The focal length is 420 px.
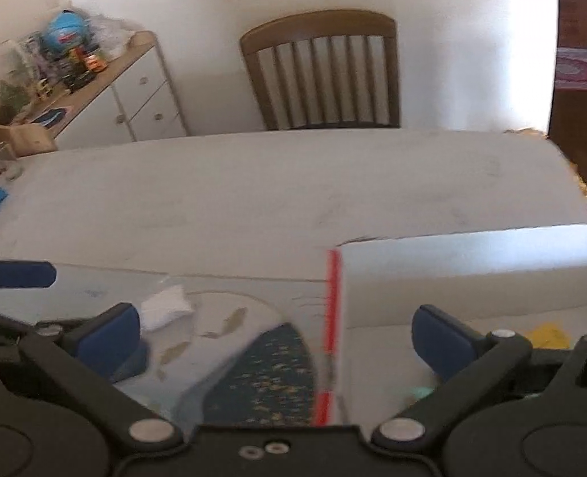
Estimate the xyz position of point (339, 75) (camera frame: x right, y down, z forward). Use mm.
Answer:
(139, -481, 1189)

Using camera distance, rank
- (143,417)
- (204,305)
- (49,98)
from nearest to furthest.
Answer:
(143,417)
(204,305)
(49,98)

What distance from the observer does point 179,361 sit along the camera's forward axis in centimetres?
39.8

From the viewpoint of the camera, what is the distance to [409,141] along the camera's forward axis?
1.922 feet

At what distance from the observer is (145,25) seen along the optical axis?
1.212 metres

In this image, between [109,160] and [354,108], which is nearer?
[109,160]

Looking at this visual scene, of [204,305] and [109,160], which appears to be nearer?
[204,305]

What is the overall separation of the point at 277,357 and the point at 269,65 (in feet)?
3.334

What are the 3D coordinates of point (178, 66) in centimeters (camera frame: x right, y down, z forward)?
(-38.7, -57.6, 131.2)

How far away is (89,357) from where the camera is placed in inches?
3.57

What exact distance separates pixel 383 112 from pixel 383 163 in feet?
2.435

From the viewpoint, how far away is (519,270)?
0.318 meters

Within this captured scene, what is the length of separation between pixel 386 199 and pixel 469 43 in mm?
887

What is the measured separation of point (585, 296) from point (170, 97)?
134.6cm

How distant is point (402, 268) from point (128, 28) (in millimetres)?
1307

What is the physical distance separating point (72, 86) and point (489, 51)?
123.0 cm

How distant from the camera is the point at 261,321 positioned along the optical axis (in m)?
0.417

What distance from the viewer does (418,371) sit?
1.122 ft

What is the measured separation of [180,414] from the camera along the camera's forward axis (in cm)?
35.5

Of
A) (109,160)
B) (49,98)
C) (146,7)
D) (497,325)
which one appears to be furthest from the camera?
(146,7)

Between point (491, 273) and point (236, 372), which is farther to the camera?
point (236, 372)

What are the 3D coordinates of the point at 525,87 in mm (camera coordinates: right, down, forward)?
(748, -468, 1147)

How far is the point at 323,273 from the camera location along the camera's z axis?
448 mm
